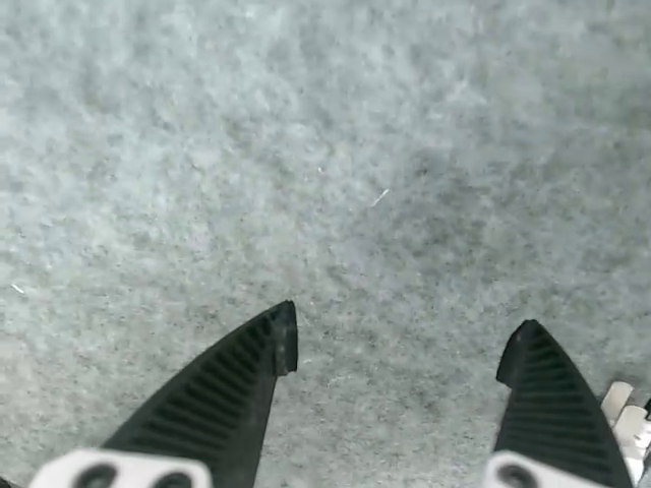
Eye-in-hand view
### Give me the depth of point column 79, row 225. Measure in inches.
about 5.8 inches

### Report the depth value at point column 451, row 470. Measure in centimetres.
about 18.8 centimetres

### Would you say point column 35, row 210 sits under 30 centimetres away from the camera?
yep

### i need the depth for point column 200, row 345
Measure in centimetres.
about 16.6 centimetres

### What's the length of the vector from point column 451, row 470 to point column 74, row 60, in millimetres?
about 196 millimetres

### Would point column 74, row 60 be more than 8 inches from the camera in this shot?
nope

